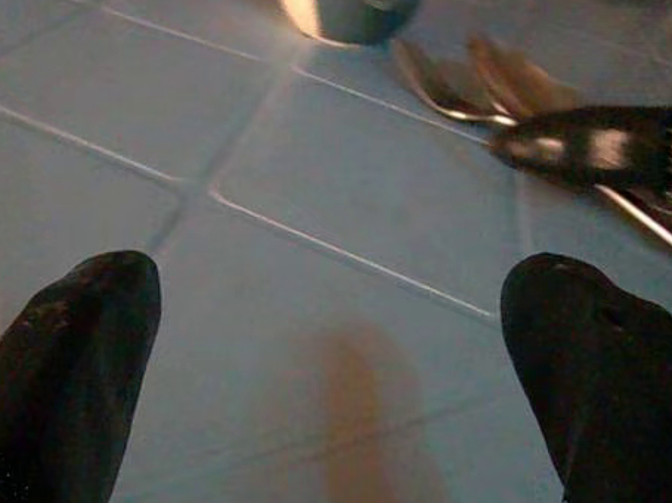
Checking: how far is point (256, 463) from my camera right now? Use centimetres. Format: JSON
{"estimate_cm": 11.8}
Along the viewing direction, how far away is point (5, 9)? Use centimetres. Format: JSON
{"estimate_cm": 24.2}
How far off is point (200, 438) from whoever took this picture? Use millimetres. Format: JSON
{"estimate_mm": 119}
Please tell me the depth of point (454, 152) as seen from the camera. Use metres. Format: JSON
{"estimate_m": 0.237}
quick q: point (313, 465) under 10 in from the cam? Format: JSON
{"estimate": true}
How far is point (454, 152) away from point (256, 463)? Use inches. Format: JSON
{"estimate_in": 6.1}
